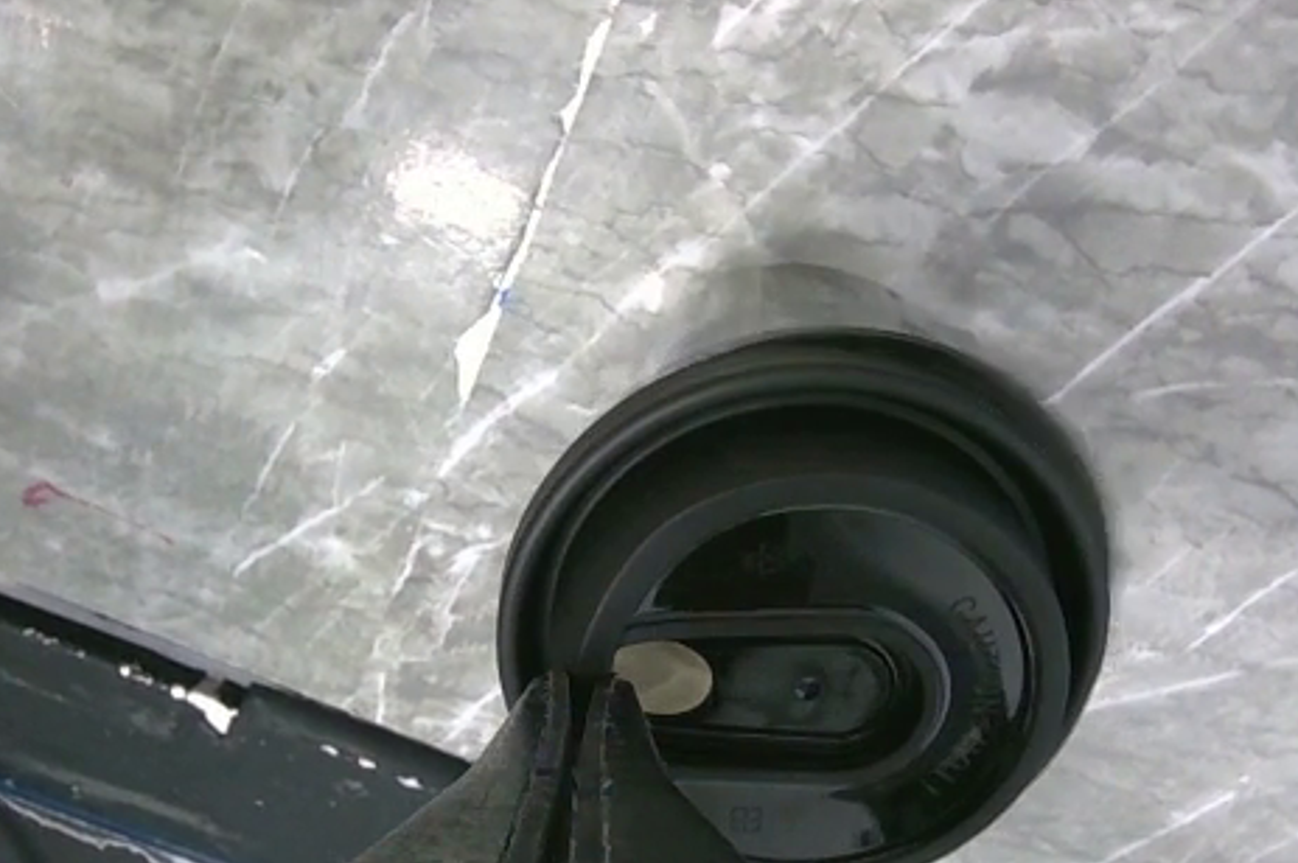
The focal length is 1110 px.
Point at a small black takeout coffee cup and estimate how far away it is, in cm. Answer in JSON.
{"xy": [951, 536], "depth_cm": 14.0}
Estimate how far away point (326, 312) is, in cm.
25.3
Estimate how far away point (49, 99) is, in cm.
23.5
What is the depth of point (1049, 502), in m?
0.148
